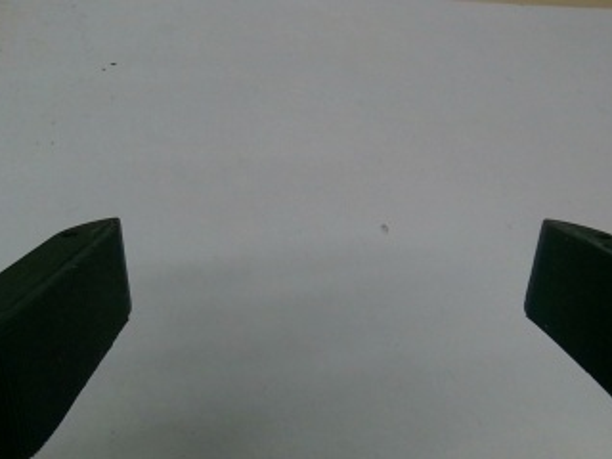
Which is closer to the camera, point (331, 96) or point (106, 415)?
point (106, 415)

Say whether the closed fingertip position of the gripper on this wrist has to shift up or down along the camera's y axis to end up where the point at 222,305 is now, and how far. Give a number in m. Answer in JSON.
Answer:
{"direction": "down", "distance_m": 0.026}

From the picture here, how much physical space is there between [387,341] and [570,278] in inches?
3.16

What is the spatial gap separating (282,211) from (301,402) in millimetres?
80

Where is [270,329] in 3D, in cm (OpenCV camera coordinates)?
(-1.3, 3.6, 14.9)

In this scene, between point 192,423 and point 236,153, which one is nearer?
point 192,423

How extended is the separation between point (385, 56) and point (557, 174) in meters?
0.130

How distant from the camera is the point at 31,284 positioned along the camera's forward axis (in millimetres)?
65

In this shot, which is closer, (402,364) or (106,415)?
(106,415)

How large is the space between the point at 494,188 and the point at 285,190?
110 mm

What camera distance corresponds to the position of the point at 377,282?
6.70 inches

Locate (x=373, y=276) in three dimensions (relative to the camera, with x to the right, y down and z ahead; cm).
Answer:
(2.8, 1.9, 17.1)

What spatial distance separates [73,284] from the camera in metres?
0.072

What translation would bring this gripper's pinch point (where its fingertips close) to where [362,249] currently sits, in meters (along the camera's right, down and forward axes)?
(0.016, 0.007, 0.067)

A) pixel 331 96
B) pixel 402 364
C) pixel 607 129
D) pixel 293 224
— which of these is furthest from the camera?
pixel 607 129

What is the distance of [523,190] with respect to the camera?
0.220m

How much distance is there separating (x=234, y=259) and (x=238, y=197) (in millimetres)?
32

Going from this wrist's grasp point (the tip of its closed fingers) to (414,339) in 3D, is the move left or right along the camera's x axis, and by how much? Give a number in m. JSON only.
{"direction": "right", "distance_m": 0.033}

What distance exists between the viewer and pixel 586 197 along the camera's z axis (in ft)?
0.742

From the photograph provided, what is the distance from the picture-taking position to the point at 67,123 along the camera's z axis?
0.628ft

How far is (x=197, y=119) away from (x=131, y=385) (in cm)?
13.2

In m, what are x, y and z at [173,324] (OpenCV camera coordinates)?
(-0.046, 0.033, 0.144)

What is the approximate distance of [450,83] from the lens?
27.2 centimetres

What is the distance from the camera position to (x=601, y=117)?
0.279 meters

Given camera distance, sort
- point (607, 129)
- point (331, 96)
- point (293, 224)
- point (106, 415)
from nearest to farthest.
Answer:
1. point (106, 415)
2. point (293, 224)
3. point (331, 96)
4. point (607, 129)

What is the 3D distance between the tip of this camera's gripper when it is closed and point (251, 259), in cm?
6.3

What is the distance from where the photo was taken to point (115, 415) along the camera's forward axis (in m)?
0.124
